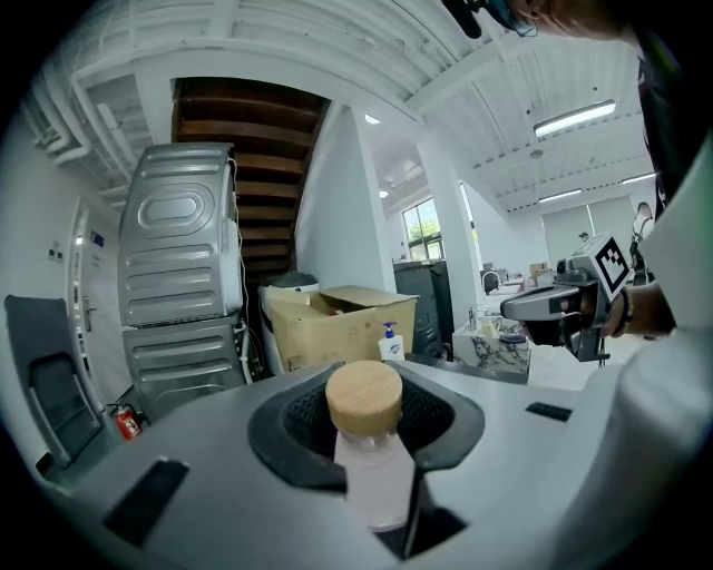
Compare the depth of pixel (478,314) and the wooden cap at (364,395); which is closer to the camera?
wooden cap at (364,395)
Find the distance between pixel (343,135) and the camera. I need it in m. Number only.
1.15
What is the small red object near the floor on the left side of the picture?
It is a fire extinguisher.
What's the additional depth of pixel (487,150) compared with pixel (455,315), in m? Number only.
0.32
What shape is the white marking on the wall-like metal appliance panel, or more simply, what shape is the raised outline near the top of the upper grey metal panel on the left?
It is a rounded oval.
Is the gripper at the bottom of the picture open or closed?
It is closed around a clear container.
